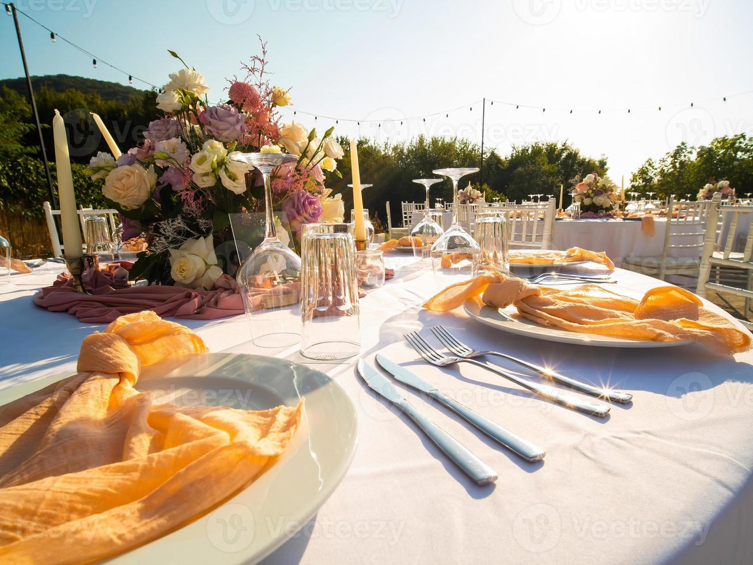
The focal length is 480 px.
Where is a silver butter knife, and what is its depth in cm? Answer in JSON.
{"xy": [465, 412], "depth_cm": 37.3}
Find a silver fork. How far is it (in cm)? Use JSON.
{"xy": [523, 383], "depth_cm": 41.5}
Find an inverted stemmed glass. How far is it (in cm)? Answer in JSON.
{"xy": [271, 273], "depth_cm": 57.1}
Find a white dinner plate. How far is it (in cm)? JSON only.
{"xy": [547, 331], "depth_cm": 50.1}
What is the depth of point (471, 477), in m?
0.31
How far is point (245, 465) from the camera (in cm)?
26.4
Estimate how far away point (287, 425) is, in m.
0.30
